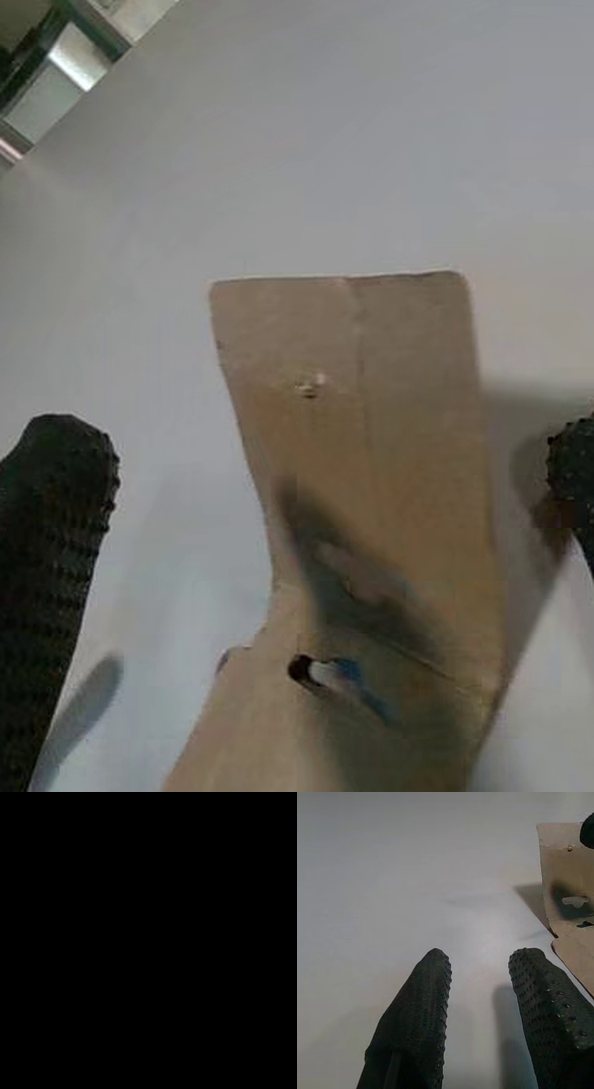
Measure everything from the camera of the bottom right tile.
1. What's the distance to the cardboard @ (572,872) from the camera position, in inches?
around 7.2 inches
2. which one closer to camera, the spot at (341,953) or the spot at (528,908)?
the spot at (341,953)
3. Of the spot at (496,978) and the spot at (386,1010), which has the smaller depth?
the spot at (386,1010)
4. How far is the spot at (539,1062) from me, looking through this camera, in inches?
around 2.6 inches
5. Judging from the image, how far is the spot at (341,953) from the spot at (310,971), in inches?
around 0.8 inches
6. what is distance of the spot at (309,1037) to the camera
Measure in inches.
around 4.5 inches
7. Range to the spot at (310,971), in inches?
around 5.7 inches
